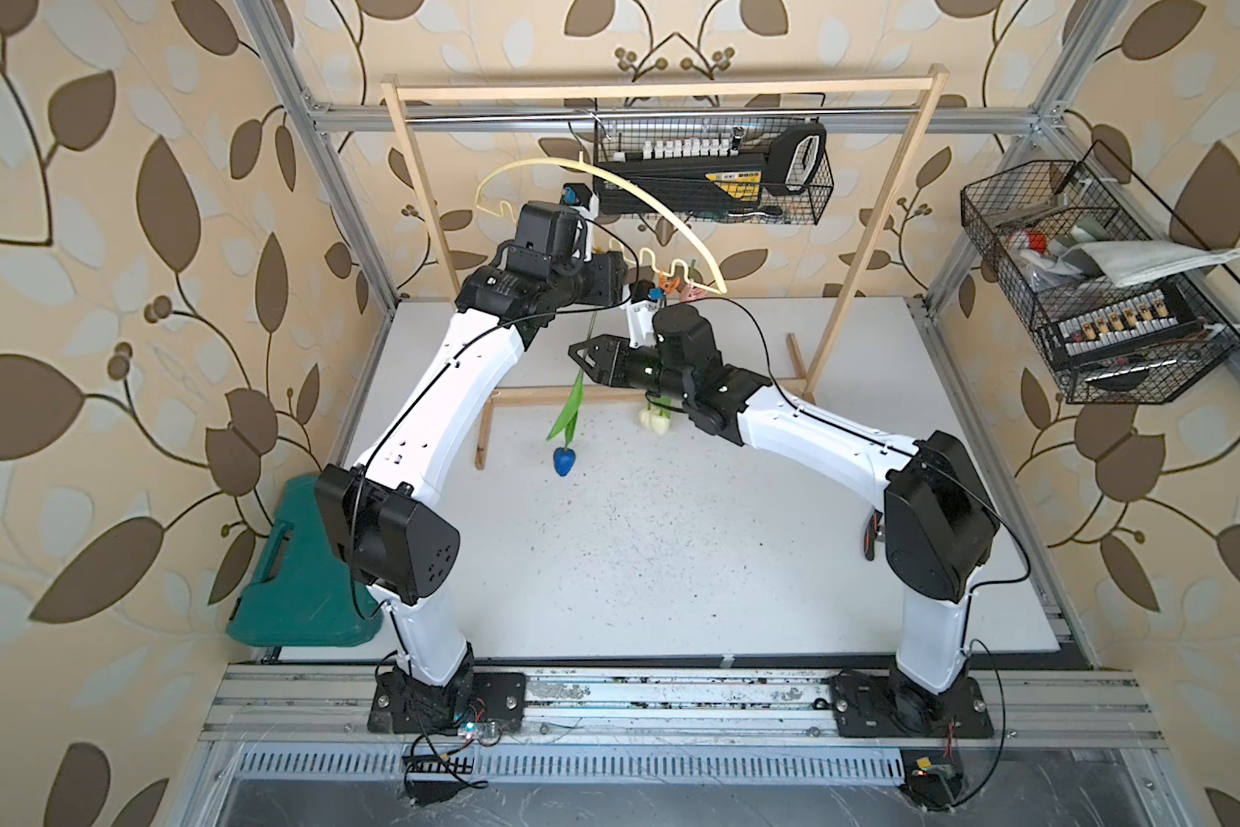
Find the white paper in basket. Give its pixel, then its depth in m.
(1126, 261), 0.645 m
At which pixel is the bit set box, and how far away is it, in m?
(1157, 315), 0.663 m
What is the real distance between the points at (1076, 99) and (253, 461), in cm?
136.8
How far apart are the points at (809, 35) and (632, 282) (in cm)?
46.7
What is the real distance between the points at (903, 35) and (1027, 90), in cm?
24.2
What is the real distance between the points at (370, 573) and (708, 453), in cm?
60.9
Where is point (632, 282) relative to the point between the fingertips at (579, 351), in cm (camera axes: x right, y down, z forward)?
7.6, -9.4, -4.7
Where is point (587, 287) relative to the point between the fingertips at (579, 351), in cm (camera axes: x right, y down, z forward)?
2.2, -7.6, -13.3
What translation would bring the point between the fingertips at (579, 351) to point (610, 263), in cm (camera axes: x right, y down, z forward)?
4.9, -10.5, -13.1
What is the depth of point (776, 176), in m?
0.909
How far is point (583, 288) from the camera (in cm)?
68.2
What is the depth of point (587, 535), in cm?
90.9
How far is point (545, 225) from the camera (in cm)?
57.7
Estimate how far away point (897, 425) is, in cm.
102.9
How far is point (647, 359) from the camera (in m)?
0.734
